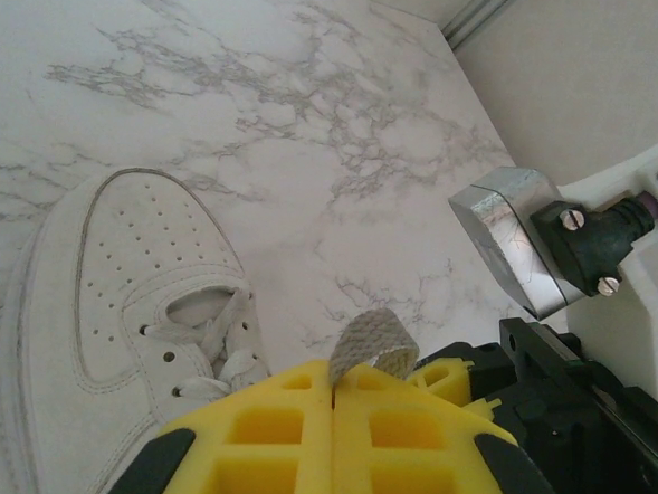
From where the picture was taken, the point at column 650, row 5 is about 53 centimetres away.
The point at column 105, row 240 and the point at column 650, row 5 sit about 66 centimetres from each other.
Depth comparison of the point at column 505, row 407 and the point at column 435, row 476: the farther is the point at column 505, row 407.
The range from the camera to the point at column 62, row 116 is 24 centimetres.
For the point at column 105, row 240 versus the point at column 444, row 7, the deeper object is the point at column 444, row 7.
